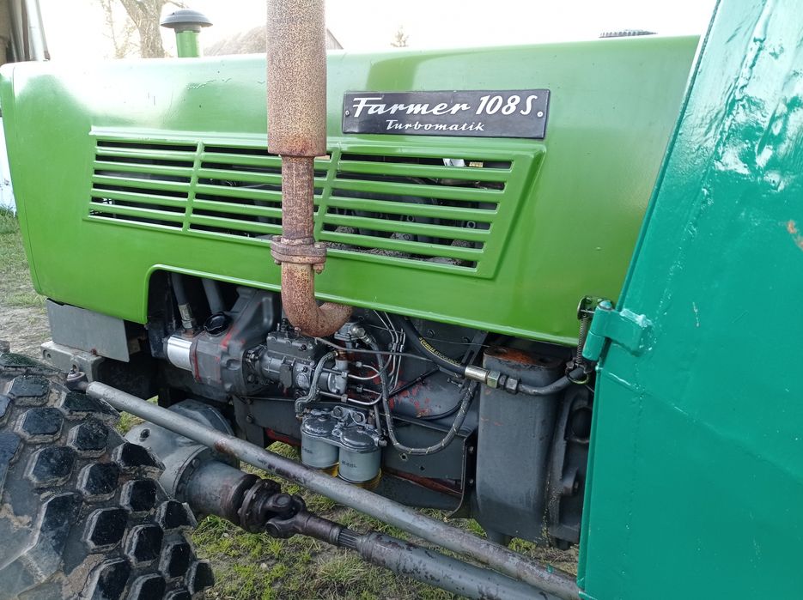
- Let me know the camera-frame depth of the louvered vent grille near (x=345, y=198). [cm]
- 162 cm
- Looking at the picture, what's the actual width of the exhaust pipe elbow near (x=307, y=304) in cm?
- 6 cm
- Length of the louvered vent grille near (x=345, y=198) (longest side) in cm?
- 80 cm
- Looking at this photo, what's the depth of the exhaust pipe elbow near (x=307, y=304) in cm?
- 154 cm
